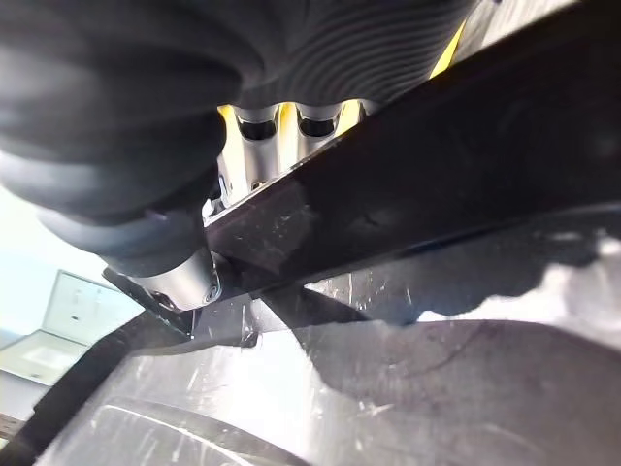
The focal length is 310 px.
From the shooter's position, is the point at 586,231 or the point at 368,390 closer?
the point at 586,231

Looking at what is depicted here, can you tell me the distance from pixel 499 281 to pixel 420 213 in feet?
0.109

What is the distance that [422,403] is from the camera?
0.345 feet

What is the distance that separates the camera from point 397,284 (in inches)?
4.45

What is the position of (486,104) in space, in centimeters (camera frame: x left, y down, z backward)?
(-4.9, -3.7, -7.8)

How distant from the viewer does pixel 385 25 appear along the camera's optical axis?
2.47 inches

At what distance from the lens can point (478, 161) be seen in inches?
3.49

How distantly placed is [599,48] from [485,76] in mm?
21

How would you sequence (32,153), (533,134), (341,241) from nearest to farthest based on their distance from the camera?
(32,153)
(533,134)
(341,241)

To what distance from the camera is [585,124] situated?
0.078m

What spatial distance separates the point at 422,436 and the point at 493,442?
0.066 feet

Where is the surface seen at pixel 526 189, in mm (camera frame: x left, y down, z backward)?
(-70, -18, -92)

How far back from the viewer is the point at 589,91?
0.236ft

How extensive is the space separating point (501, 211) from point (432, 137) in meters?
0.030

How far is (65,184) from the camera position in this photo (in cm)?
5.4

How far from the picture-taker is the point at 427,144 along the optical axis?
88 mm

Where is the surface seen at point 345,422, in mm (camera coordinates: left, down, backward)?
(-18, 64, -111)

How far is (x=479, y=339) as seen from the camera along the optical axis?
10.1 centimetres

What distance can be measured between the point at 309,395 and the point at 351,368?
20 millimetres

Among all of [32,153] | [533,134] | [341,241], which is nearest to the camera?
[32,153]

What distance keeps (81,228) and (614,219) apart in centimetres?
13.4

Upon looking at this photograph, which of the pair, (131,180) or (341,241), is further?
(341,241)
